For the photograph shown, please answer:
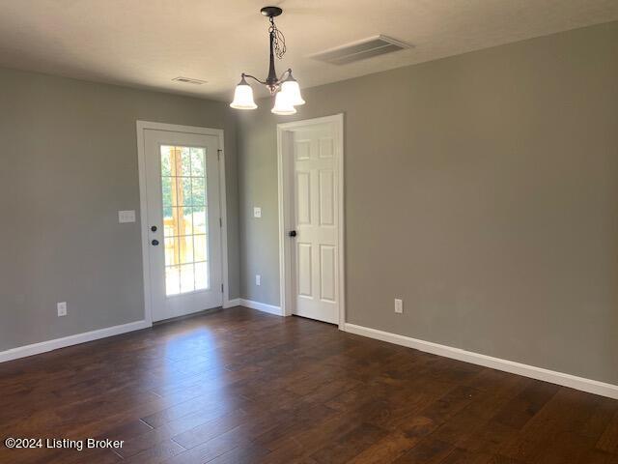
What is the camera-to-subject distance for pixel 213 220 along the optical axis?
17.9 feet

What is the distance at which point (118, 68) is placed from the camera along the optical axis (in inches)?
154

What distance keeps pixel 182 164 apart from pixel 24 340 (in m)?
2.30

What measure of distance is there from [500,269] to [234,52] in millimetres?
2656

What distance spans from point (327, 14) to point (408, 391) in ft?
8.43

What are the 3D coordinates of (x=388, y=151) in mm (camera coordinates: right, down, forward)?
(727, -736, 4188)

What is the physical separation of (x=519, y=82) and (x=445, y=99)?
0.58 m

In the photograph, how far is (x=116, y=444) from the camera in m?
2.62

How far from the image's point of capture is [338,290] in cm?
469

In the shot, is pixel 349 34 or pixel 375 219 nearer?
pixel 349 34

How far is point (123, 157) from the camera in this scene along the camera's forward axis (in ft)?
15.2

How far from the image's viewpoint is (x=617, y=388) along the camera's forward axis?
3.07 meters

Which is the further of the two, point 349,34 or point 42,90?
point 42,90

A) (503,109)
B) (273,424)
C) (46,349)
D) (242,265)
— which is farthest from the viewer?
(242,265)

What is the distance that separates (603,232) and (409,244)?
58.6 inches

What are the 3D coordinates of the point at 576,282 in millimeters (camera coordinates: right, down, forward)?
(1871, 354, 3203)

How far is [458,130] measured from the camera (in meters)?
3.72

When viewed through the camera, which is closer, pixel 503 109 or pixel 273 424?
pixel 273 424

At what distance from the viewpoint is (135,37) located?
3135 millimetres

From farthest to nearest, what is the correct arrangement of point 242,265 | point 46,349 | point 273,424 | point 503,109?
point 242,265, point 46,349, point 503,109, point 273,424

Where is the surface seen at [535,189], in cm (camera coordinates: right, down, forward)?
(165, -31, 334)

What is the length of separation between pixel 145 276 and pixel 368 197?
8.17ft

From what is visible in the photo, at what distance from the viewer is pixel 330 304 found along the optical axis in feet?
16.1
